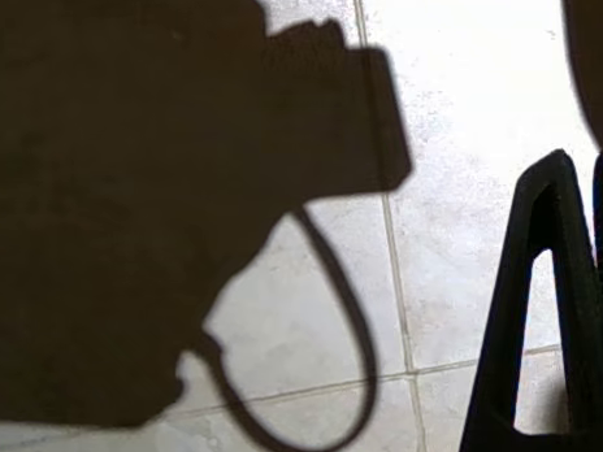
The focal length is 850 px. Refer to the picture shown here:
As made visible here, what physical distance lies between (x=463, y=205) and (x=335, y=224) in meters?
0.054

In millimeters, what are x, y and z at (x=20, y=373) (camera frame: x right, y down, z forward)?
(-111, 60, 388)

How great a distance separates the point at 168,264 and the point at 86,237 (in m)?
0.033

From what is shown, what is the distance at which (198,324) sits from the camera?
377 millimetres

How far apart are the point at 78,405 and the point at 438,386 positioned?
0.496 feet

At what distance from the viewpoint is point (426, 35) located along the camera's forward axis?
33.8 cm

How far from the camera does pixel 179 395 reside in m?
0.386

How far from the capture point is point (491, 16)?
0.334 metres

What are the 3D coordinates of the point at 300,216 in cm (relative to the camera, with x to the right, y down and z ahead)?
(0.1, -0.4, 36.1)

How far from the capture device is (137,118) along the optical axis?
35.5 centimetres

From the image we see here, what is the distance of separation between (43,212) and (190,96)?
7.4 cm

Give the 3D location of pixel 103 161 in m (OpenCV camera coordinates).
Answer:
(-0.074, -0.025, 0.361)

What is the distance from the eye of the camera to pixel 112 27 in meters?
0.347

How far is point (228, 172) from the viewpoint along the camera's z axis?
1.176ft

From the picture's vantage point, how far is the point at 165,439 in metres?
0.392

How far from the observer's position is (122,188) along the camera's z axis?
363 millimetres

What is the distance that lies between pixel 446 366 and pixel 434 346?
12mm

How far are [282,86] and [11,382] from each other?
0.548 ft
